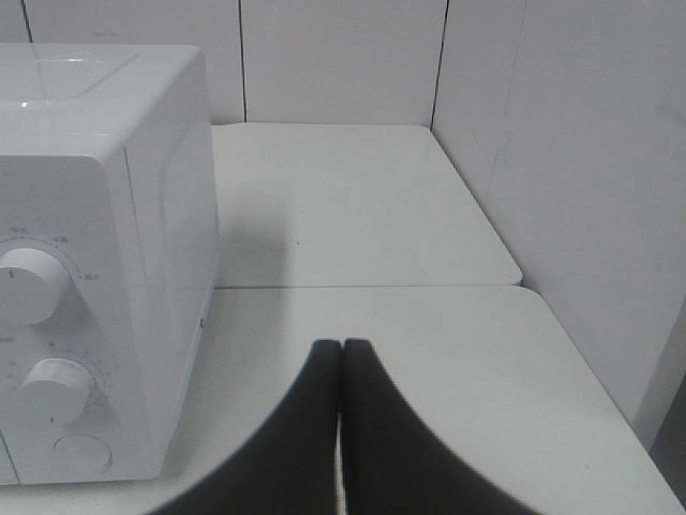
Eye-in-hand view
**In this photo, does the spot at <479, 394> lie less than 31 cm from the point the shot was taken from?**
No.

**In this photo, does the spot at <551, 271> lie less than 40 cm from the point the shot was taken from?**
No.

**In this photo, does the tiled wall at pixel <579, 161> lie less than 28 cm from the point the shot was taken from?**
No.

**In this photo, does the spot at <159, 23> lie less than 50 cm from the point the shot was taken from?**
No.

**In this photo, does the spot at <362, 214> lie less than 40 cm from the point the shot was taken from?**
No.

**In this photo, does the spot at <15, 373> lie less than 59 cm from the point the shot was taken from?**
Yes.

